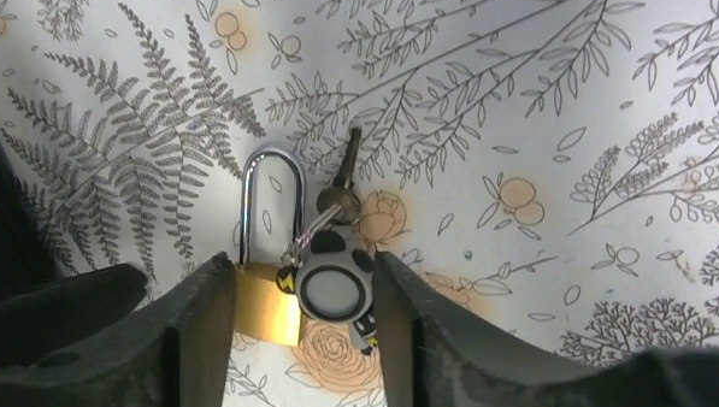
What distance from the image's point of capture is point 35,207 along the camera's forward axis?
222mm

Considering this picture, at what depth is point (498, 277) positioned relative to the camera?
0.579 feet

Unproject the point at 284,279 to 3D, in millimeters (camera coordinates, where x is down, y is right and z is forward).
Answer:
(27, -27, 186)

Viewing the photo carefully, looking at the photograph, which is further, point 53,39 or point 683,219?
point 53,39

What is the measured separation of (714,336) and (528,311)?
0.052 metres

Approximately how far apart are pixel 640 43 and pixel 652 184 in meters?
0.039

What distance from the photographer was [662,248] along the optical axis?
16.1cm

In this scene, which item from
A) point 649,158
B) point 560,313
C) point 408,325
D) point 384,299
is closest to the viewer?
point 408,325

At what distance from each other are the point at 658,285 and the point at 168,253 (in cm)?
17.5

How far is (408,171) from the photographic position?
173mm

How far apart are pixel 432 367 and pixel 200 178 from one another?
0.138 m

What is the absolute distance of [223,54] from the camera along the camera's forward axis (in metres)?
0.176

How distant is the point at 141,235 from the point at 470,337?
16.6cm

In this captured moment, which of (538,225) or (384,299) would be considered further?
(538,225)

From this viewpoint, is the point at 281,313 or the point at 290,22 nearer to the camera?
the point at 290,22

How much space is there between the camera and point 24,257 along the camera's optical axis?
0.686ft

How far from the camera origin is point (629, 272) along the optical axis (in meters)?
0.165

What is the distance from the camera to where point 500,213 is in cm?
17.0

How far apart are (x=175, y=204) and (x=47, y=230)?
0.074 m

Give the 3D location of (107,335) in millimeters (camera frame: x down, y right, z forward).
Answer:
(23, -43, 85)

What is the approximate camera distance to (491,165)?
165 millimetres

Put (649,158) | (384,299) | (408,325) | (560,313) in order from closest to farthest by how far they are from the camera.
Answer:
(408,325) < (384,299) < (649,158) < (560,313)

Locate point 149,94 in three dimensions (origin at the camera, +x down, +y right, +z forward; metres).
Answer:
(-0.041, -0.079, 0.189)
